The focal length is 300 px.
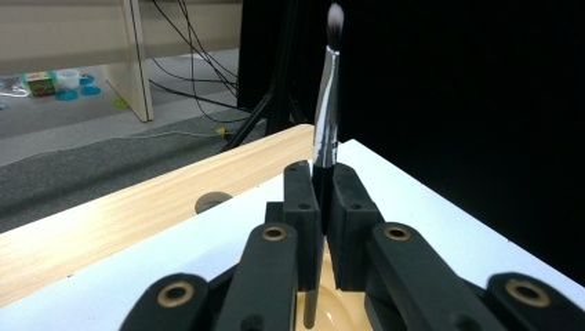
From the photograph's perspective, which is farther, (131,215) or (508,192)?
(508,192)

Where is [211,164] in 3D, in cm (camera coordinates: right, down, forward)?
(-11.3, -0.2, 42.1)

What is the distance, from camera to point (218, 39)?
1.631m

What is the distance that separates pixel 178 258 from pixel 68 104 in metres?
1.806

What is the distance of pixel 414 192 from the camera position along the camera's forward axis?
41.1 centimetres

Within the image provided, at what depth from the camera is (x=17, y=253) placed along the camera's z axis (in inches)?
10.93

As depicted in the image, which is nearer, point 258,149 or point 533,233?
point 258,149

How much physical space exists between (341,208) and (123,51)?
1.602m

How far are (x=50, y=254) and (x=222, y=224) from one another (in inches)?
6.36

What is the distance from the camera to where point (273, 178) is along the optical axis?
385 mm

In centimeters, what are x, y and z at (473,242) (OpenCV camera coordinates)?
(21.7, 9.1, 35.5)

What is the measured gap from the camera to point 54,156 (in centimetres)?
130.8

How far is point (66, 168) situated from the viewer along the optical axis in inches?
49.74

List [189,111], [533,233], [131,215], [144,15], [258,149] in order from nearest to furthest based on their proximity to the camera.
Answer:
[131,215] < [258,149] < [533,233] < [144,15] < [189,111]

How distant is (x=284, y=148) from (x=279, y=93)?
88.7 centimetres

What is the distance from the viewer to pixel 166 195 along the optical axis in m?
0.364

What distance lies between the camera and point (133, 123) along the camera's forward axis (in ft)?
5.205

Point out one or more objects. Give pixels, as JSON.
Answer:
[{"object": "makeup brush", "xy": [326, 104]}]
